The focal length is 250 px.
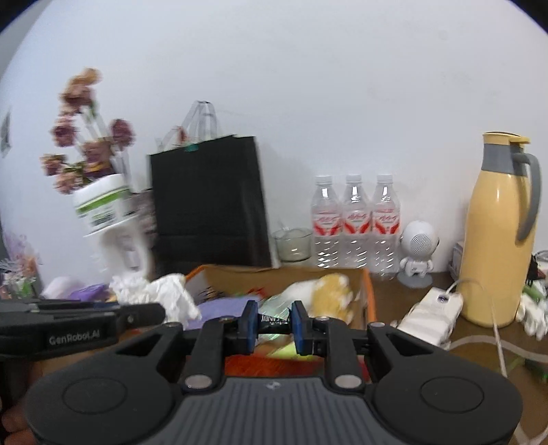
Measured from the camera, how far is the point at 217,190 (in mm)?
490

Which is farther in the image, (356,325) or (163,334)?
(356,325)

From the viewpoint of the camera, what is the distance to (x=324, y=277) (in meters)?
0.411

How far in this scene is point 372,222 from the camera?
48.5cm

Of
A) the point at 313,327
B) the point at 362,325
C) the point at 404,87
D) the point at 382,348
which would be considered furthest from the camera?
the point at 404,87

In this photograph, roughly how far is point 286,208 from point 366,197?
0.602 feet

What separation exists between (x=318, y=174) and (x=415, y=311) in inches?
13.42

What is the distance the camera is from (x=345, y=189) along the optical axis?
0.519 m

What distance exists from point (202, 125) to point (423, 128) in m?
0.506

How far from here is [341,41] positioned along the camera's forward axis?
0.399 meters

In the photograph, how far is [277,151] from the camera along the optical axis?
0.537 meters

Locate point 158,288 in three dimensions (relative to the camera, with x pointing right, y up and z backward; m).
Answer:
(-0.101, -0.036, -0.203)

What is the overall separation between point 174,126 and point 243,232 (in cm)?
35.9

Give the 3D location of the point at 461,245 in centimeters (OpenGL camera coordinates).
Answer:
(41.0, 0.3, -45.1)

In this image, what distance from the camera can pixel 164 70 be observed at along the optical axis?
523 mm

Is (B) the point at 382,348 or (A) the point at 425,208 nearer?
(B) the point at 382,348

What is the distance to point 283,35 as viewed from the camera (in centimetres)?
42.6

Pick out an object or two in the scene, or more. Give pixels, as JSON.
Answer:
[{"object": "yellow thermos", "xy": [497, 233]}, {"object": "small black wrapped candy", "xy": [272, 322]}]
